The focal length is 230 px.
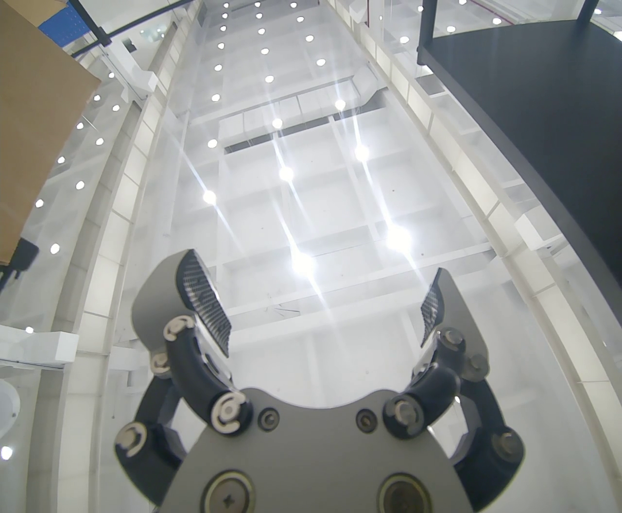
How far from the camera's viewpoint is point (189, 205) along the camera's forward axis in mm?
7767

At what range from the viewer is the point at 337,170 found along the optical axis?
738.3 centimetres

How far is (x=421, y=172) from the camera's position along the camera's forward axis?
6994 millimetres

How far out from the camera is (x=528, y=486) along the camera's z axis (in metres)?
3.710

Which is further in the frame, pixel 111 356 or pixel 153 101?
pixel 153 101

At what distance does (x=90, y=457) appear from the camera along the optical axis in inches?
192.62

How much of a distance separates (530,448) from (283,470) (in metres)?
6.795

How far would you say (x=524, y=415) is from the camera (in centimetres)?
423.2

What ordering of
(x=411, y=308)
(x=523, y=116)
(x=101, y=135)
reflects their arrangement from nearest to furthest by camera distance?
(x=523, y=116) → (x=411, y=308) → (x=101, y=135)

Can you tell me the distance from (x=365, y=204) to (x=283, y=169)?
3.040 meters

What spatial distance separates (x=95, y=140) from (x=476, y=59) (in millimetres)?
11685

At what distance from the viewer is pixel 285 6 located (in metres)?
9.617

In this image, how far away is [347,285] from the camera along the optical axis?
6356 millimetres

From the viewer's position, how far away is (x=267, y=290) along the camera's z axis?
6.695 metres

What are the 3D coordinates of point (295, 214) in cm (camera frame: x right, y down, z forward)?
(-65.0, -131.6, 722.9)

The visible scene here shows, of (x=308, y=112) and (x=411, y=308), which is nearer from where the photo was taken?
(x=411, y=308)

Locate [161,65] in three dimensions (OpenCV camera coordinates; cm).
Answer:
(-617.1, -753.2, 854.5)

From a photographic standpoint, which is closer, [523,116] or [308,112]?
[523,116]

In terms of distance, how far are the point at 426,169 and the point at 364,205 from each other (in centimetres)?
218.4

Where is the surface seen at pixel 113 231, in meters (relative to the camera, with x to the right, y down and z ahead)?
(-6.108, -0.743, 6.690)

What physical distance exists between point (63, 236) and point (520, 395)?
482.19 inches

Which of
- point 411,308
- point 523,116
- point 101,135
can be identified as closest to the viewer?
point 523,116

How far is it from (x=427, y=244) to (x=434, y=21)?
6.793 m
